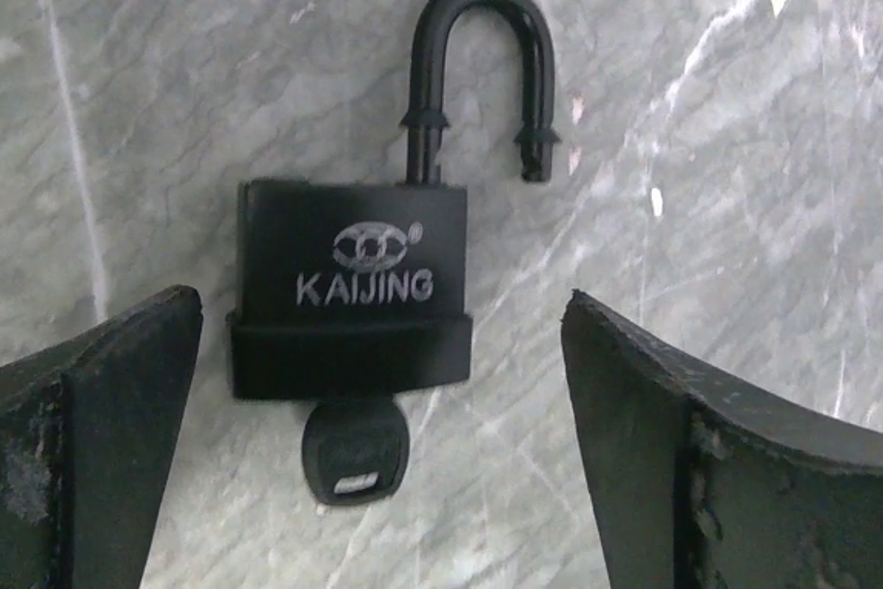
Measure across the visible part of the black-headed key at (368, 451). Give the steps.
Actual size ≈ 2.6 cm
Endpoints: (301, 451), (409, 451)
Size in pixels = 409 - 301 = 108 px
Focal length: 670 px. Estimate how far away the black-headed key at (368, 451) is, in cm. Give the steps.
Depth = focal length * actual size / size in pixels = 670 * 2.6 / 108 = 16.1 cm
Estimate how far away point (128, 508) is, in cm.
11.0
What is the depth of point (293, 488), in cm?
17.7
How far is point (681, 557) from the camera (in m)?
0.085
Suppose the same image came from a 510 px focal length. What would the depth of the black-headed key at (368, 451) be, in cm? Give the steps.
Depth = focal length * actual size / size in pixels = 510 * 2.6 / 108 = 12.3 cm
